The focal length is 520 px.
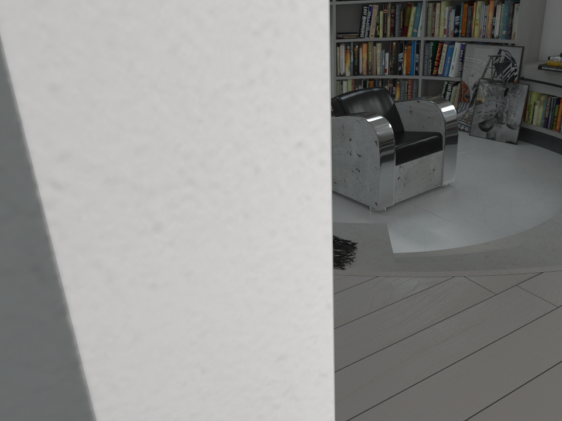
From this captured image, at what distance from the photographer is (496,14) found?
4789mm

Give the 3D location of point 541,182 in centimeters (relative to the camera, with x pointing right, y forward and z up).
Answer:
(198, 396, 21)

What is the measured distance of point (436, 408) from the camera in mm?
1114

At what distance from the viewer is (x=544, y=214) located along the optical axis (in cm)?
347

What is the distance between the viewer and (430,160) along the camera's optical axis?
375 cm

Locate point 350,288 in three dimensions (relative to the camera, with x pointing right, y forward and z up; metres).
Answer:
(0.20, 1.54, -0.23)

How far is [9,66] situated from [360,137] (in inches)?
134

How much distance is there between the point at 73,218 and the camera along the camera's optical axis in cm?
24

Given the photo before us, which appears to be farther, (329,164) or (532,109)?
(532,109)

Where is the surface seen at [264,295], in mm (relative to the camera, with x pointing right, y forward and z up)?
(-10, 318, -52)

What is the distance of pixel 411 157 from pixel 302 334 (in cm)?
343

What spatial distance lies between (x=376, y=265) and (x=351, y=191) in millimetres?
1806

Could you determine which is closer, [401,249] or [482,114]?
[401,249]

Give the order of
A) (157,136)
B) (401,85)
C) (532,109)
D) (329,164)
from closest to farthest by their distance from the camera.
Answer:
(157,136) → (329,164) → (532,109) → (401,85)

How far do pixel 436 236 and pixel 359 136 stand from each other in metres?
0.84

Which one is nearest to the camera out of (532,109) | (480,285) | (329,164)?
(329,164)

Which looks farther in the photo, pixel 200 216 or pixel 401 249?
pixel 401 249

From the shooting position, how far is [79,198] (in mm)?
240

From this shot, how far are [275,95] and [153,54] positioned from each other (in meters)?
0.07

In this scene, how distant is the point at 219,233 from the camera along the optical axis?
0.29 meters

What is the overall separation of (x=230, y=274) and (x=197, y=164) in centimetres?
7

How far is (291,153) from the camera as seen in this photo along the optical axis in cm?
29

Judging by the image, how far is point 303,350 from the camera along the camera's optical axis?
351 mm
